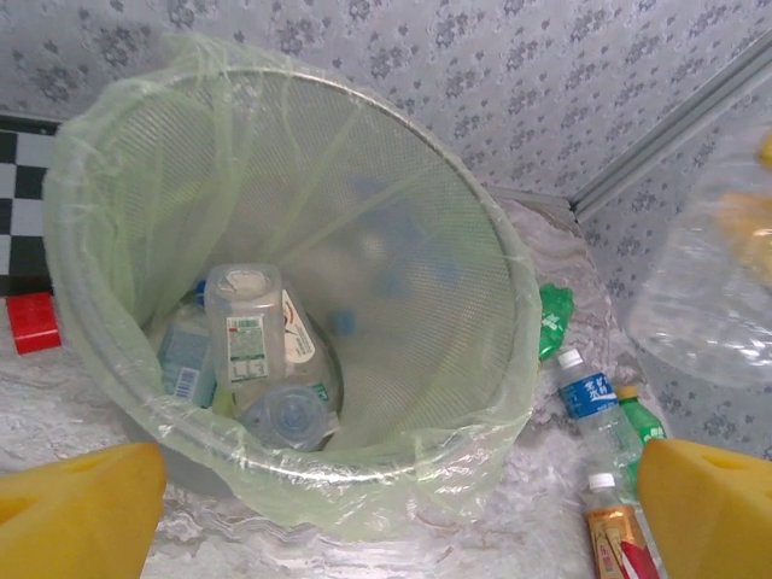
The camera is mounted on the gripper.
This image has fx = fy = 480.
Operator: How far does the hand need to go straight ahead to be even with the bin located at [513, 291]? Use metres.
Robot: 0.210 metres
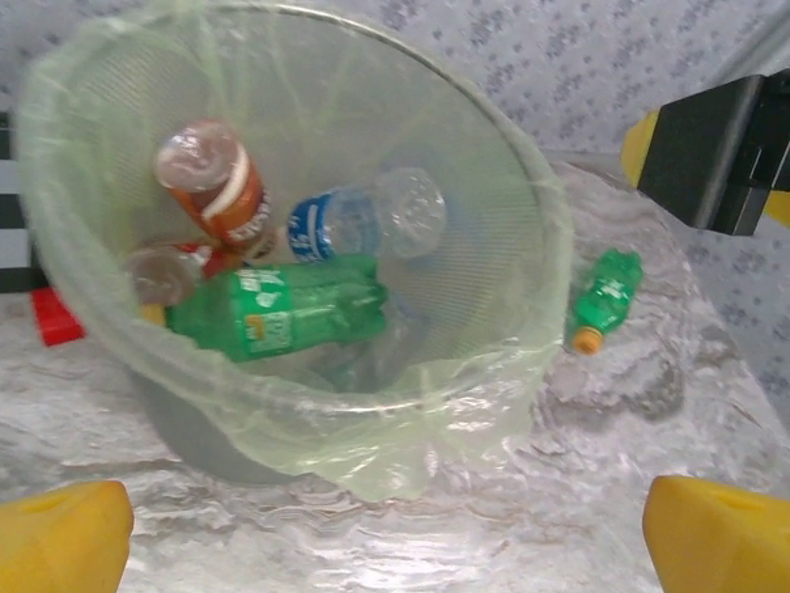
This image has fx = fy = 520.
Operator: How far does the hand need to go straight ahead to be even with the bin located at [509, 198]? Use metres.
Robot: 0.250 metres
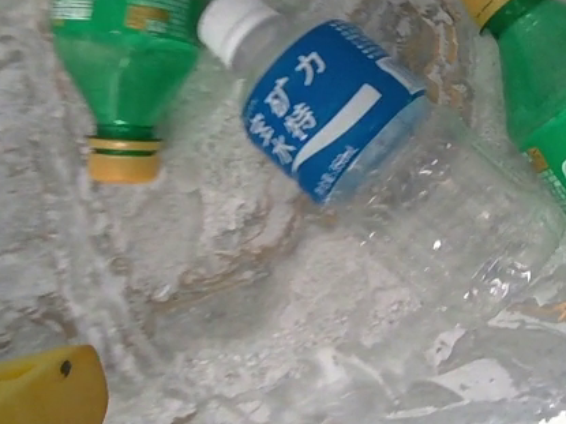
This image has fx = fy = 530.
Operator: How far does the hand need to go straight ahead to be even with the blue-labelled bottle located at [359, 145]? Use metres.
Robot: 0.102 metres
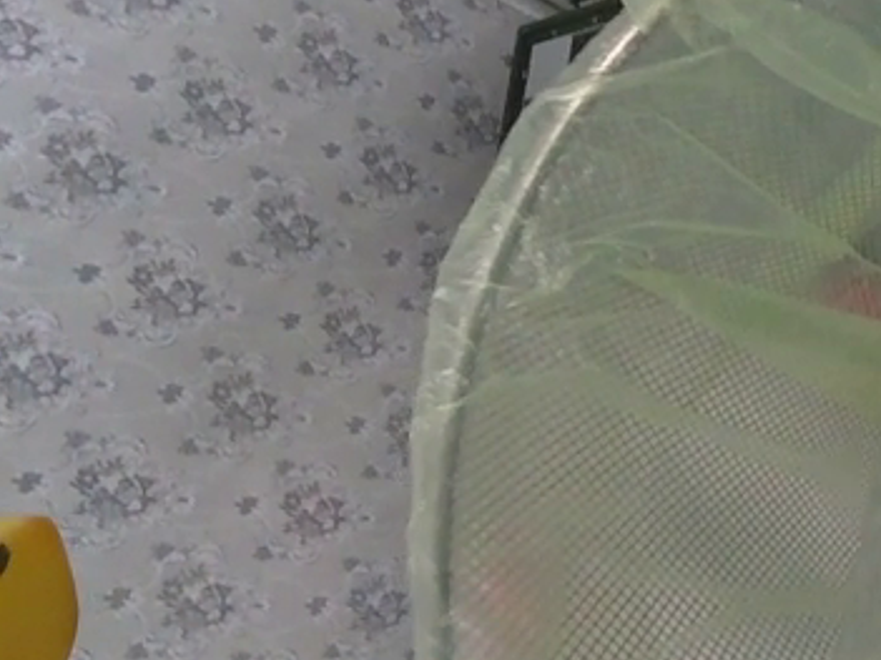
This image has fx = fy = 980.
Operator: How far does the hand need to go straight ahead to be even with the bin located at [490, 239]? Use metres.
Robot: 0.157 metres
